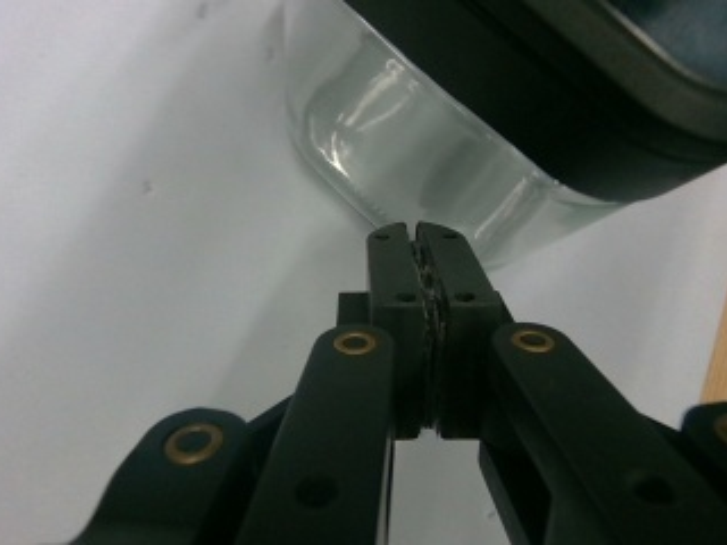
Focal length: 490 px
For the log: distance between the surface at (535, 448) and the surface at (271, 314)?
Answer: 0.080 metres.
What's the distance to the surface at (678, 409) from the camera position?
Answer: 0.139 metres.
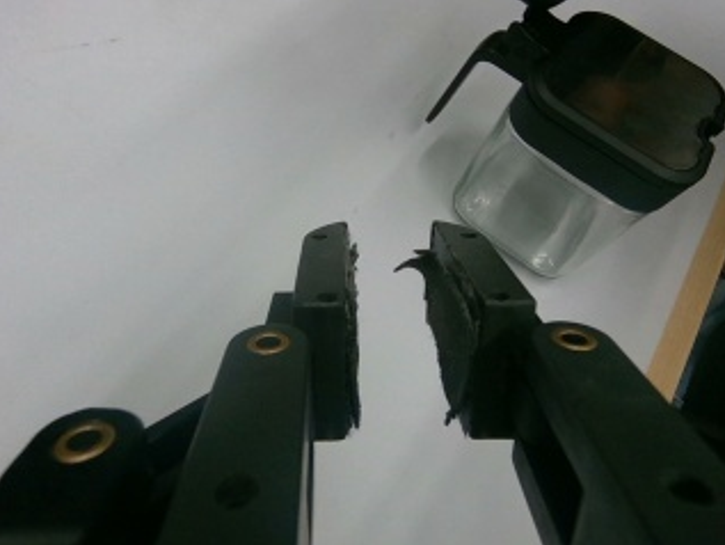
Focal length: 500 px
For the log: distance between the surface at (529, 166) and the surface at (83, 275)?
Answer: 0.192 metres.
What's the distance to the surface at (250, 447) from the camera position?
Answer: 0.056 metres.
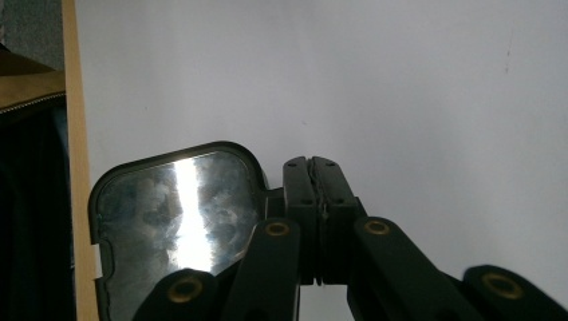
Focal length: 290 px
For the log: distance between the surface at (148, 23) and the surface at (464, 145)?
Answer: 0.261 metres.
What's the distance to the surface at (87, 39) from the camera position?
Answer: 0.233 metres.
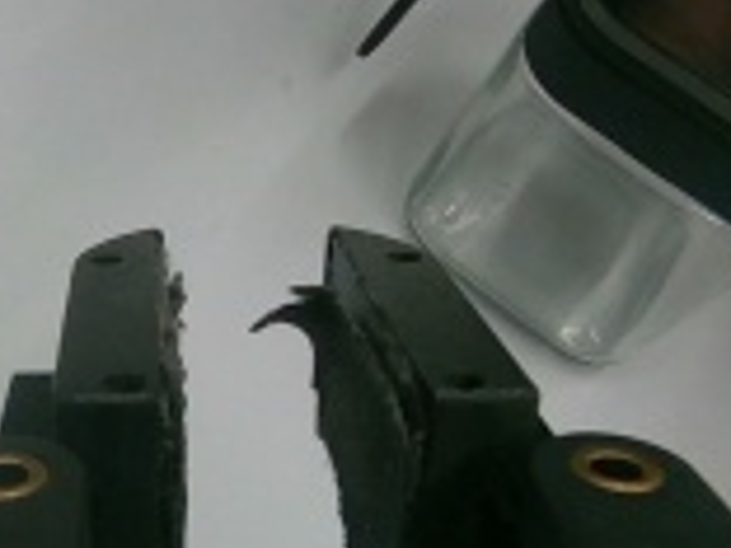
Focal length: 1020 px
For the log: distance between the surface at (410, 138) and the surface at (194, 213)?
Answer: 0.072 metres.
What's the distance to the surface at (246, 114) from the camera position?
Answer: 0.282 metres.
